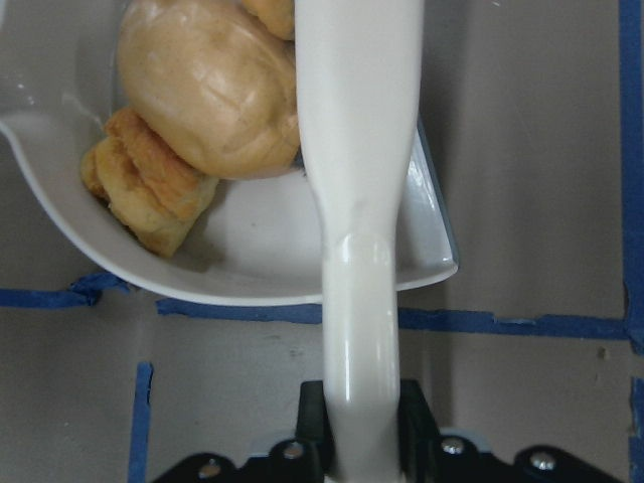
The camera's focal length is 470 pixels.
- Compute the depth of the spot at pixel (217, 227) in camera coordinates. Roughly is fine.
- 24 centimetres
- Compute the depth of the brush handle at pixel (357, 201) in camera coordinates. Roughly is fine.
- 14 centimetres
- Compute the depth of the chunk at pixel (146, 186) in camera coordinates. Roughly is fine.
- 21 centimetres
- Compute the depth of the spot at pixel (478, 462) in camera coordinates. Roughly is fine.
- 11 centimetres
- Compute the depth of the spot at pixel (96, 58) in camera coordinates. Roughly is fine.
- 25 centimetres
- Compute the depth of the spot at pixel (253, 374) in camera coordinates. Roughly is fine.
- 23 centimetres
